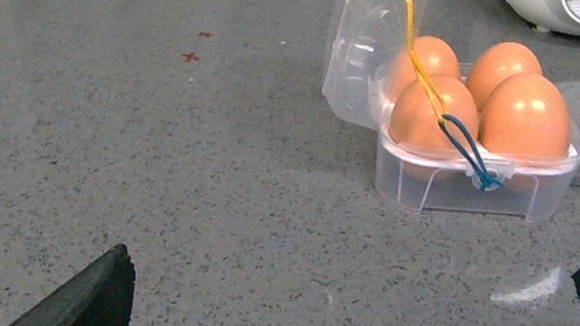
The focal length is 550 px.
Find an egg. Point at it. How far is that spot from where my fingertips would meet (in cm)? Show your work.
Where the fingertips would meet: pixel (354, 266), depth ≈ 10.2 cm
Egg: pixel (524, 115), depth ≈ 25.0 cm
Forward = object depth - fingertip depth = 25.0 - 10.2 = 14.8 cm
Right of the fingertips ≈ 9.1 cm
Down from the fingertips ≈ -3.8 cm
Distance = √(forward² + right² + down²) = √(14.8² + 9.1² + (-3.8)²) = 17.8 cm
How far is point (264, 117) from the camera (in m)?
0.343
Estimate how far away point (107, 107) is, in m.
0.344
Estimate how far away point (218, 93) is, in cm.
36.7
